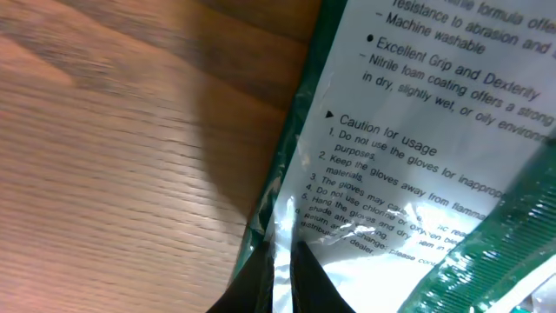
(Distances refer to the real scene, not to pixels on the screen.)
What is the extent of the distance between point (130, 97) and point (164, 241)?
0.05 metres

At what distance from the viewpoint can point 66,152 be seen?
3.43 inches

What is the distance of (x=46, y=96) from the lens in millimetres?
80

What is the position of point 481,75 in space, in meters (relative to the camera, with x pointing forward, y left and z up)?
(0.067, -0.048, 0.020)

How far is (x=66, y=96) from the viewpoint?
8.0 centimetres

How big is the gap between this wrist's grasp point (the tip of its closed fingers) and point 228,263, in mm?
19

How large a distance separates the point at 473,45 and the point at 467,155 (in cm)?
2.8

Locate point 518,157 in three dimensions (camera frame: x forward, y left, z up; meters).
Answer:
(0.074, -0.063, 0.000)

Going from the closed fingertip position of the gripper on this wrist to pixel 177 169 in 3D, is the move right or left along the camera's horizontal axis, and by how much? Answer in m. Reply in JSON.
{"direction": "left", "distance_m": 0.031}

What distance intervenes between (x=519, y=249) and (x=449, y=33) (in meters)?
0.07

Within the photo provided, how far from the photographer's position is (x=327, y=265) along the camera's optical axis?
0.10 meters

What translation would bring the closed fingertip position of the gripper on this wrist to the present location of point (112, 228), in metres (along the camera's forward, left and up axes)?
(0.003, 0.058, 0.009)

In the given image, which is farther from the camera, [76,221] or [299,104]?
[76,221]

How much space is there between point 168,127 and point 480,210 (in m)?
0.09

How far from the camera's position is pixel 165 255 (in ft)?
0.34

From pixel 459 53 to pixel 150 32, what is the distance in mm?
75

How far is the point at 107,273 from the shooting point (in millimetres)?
108

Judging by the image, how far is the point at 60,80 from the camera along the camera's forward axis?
3.06 inches

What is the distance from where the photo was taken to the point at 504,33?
0.207ft

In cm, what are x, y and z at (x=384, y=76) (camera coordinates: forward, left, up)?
(6.9, -2.6, 2.0)

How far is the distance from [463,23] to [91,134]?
0.10 meters

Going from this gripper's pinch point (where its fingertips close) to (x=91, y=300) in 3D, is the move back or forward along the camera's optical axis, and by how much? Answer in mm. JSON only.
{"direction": "forward", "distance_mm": 20}

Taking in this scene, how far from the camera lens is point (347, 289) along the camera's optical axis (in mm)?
99
